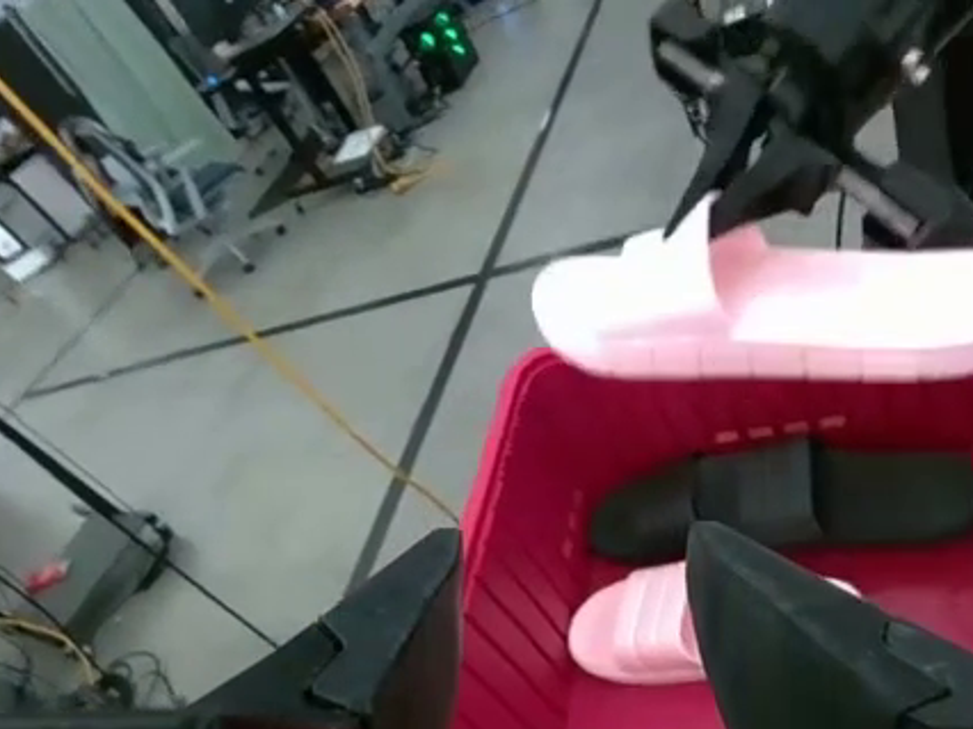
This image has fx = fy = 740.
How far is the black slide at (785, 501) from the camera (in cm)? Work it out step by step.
Actual size ≈ 9.0 cm
Endpoints: (780, 441), (789, 546)
Size in pixels = √((789 - 780)² + (546 - 441)²) = 105 px
Depth = focal length · actual size / size in pixels = 740 · 9.0 / 105 = 63.4 cm
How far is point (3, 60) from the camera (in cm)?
436.9
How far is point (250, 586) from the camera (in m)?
2.42
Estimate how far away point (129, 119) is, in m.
4.66
